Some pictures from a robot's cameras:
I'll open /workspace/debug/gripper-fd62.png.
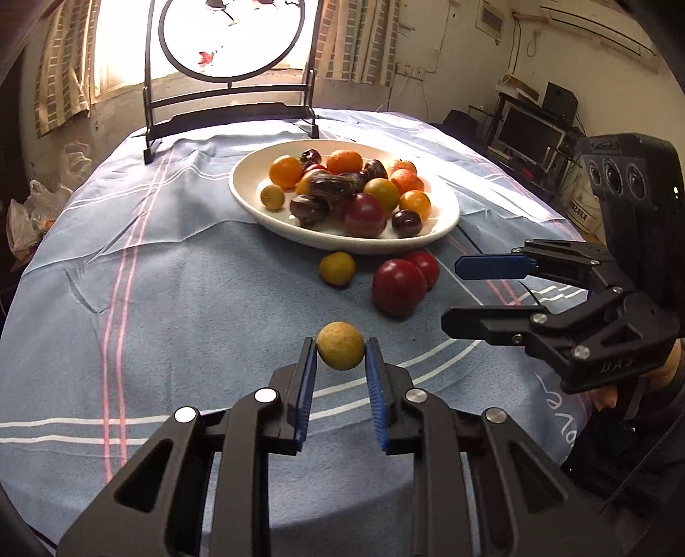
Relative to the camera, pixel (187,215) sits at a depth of twenty-three centimetres.
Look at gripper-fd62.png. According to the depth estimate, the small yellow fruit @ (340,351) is twelve centimetres from the camera.
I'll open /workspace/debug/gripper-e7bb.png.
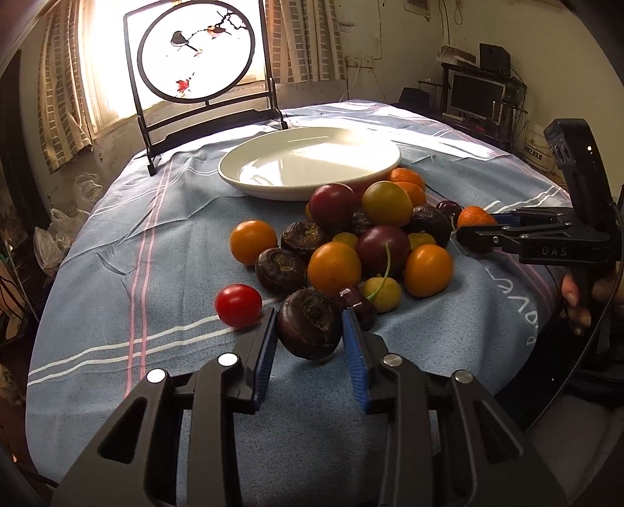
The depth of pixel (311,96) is one hundred fifteen centimetres.
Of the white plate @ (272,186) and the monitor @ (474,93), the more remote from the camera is the monitor.
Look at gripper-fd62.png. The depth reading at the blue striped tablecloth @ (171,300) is seventeen centimetres.
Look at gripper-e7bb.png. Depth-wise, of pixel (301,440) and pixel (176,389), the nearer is pixel (176,389).
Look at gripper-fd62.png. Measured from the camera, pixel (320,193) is twenty-one centimetres away.
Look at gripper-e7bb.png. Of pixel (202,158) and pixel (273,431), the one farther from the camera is pixel (202,158).
